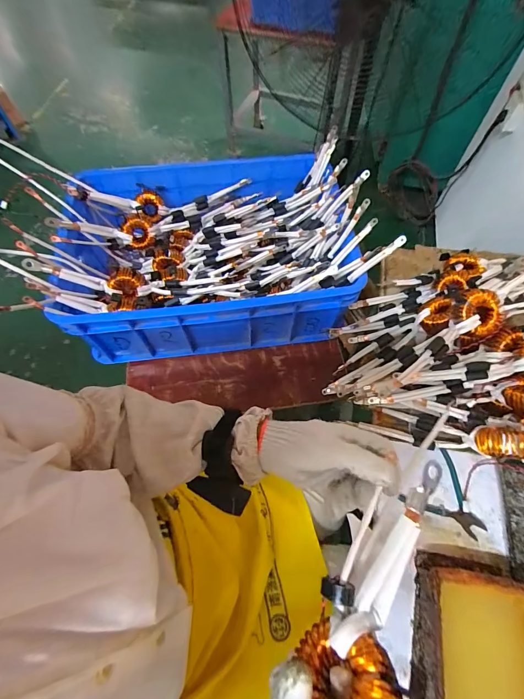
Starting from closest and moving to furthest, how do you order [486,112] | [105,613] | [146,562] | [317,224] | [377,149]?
[105,613], [146,562], [317,224], [486,112], [377,149]

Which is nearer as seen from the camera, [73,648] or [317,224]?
[73,648]

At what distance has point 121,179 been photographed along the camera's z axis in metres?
0.807

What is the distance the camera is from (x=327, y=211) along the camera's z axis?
75.0 cm

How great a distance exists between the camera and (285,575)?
0.510 metres

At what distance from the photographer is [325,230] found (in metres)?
0.716

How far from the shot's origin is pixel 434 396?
57.9cm

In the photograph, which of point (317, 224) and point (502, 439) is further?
point (317, 224)

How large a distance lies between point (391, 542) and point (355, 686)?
98 mm

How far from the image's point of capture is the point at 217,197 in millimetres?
859

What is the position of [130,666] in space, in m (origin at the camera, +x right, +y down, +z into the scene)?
(-0.090, 0.218, 0.225)

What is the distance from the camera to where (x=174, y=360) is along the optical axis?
779 millimetres

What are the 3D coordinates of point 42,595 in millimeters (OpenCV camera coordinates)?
(-127, 142, 189)

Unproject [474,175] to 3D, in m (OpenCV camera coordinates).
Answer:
(0.951, -0.779, 1.468)

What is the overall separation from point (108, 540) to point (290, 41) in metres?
2.028

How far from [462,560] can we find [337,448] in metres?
0.363

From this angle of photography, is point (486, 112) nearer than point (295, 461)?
No

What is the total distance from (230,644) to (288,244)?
0.737 metres

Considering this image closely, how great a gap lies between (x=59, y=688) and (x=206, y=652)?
11.80 inches

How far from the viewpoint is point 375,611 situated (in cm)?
27.1

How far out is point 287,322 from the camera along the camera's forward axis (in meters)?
0.739

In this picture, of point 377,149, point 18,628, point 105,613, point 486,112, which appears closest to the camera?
point 18,628

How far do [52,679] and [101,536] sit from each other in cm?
7.2
